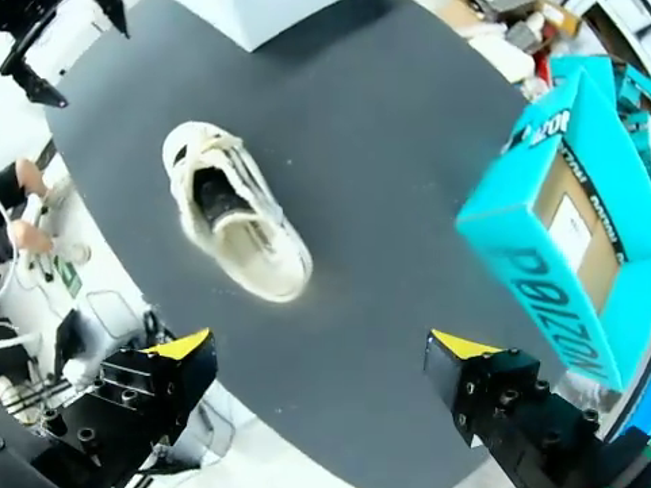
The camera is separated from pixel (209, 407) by 93.7 cm.
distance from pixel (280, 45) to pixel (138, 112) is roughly 25.5 cm
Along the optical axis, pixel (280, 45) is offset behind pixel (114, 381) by 30.6 cm.
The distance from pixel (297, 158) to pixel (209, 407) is 104.4 cm.
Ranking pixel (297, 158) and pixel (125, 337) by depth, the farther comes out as pixel (125, 337).
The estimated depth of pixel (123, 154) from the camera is 35.8 cm.
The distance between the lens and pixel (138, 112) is 36.0 cm.
